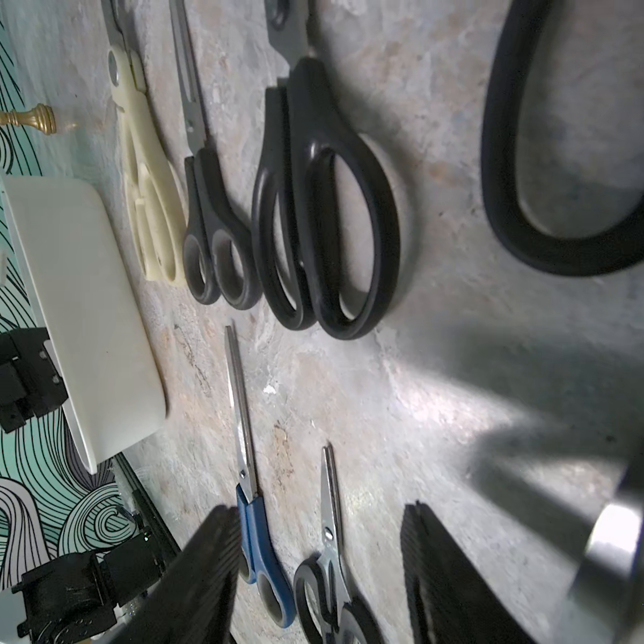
Operator: What is the Euclidean distance from the gripper fingertips to the small black scissors @ (310, 135) (mm)? Roughly is fine. Just the number.
Robot: 97
Operator: Should the end effector go left or right so it's aligned with the blue-handled scissors @ (260, 555)?
Robot: left
Operator: vertical offset of the blue-handled scissors @ (260, 555) from the tool axis in the end effector's frame (mm)? Roughly is fine. Just the number. Use signs: + is down.
Robot: 123
Operator: Would the blue-handled scissors @ (260, 555) remain out ahead of the end effector after it moves 30 mm forward?
Robot: Yes
